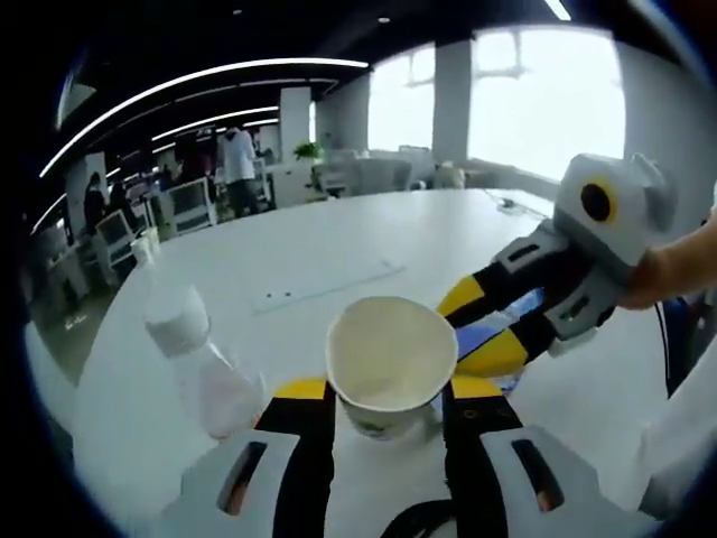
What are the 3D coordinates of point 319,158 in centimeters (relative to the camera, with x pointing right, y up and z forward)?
(-84.3, 161.1, 287.0)

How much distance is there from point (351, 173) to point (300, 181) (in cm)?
173.2

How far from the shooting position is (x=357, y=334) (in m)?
0.132

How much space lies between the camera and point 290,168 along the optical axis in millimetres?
2577

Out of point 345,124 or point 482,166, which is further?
point 345,124

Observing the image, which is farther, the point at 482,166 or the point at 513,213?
the point at 482,166

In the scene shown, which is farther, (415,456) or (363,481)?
(415,456)

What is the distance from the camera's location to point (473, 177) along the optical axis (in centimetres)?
201.8

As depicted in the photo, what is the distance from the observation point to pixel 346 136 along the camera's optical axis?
438.1cm

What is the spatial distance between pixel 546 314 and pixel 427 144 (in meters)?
3.376

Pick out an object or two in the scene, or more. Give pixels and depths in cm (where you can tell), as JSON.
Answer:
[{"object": "white table", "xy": [280, 259], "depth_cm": 48.2}, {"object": "clear plastic bottle", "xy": [202, 359]}, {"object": "white paper cup", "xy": [387, 348], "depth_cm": 13.5}]

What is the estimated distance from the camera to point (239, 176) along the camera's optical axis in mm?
2008

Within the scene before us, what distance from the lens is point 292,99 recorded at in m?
3.875

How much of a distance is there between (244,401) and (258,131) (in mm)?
6061

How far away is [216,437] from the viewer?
0.086 m

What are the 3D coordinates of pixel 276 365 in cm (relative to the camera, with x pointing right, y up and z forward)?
(-12.7, -10.7, 25.3)

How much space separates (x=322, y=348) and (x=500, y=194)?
1.390 m

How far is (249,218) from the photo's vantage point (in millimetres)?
756
